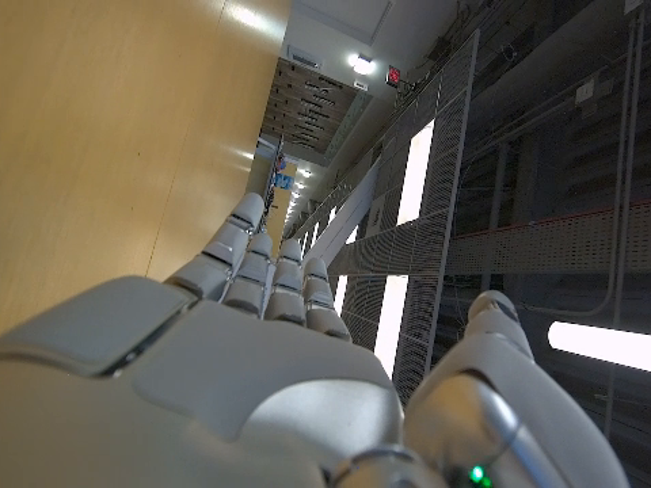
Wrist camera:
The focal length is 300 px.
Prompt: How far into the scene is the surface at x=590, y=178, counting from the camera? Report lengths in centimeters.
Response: Roughly 204.4 cm from the viewpoint.

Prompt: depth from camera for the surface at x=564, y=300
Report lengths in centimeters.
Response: Looks like 181.2 cm.

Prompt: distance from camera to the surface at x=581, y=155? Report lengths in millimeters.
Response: The camera is 2169 mm from the surface at x=581, y=155.

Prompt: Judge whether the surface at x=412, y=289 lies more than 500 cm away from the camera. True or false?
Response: false

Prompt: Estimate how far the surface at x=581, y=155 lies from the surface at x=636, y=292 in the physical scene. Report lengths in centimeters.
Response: Roughly 114.7 cm.

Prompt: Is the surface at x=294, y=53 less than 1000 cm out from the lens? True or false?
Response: true

